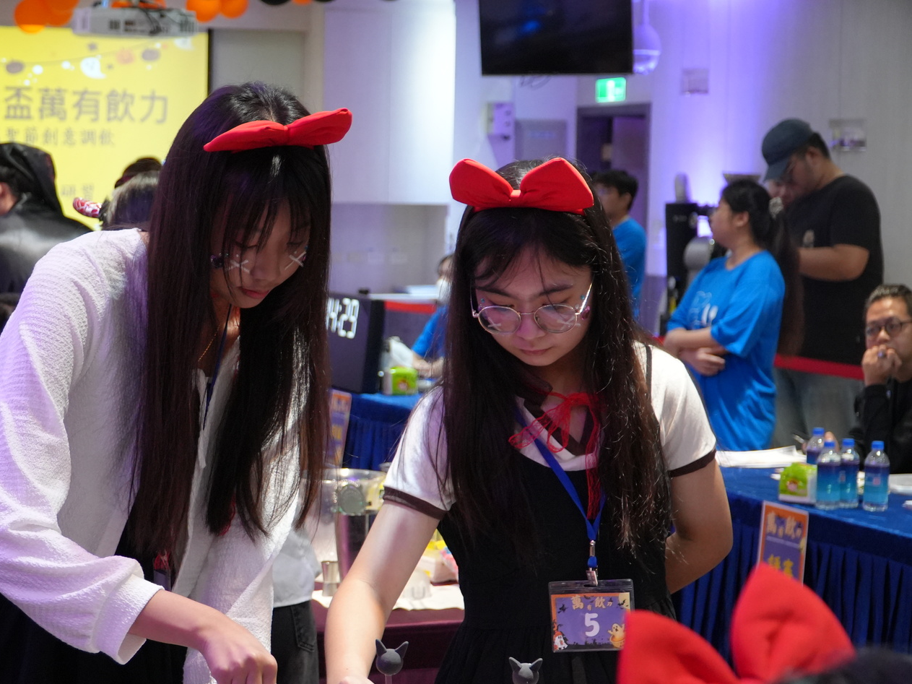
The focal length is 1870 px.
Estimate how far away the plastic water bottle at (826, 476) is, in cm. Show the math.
Endpoints: (830, 436), (827, 509)
Actual size ≈ 18.7 cm
Size in the image = √((830 - 827)² + (509 - 436)²) = 73 px
Distance from the camera = focal length · actual size / size in the image = 1870 · 18.7 / 73 = 479.0 cm
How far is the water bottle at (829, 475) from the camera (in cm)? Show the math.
Endpoints: (830, 435), (826, 510)
Actual size ≈ 19.1 cm
Size in the image = √((830 - 826)² + (510 - 435)²) = 75 px
Distance from the camera = focal length · actual size / size in the image = 1870 · 19.1 / 75 = 476.2 cm
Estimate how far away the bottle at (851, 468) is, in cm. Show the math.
Endpoints: (851, 438), (849, 508)
Actual size ≈ 18.1 cm
Size in the image = √((851 - 849)² + (508 - 438)²) = 70 px
Distance from the camera = focal length · actual size / size in the image = 1870 · 18.1 / 70 = 483.5 cm
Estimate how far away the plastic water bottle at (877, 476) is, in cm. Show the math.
Endpoints: (877, 440), (874, 511)
Actual size ≈ 18.1 cm
Size in the image = √((877 - 874)² + (511 - 440)²) = 71 px
Distance from the camera = focal length · actual size / size in the image = 1870 · 18.1 / 71 = 476.7 cm
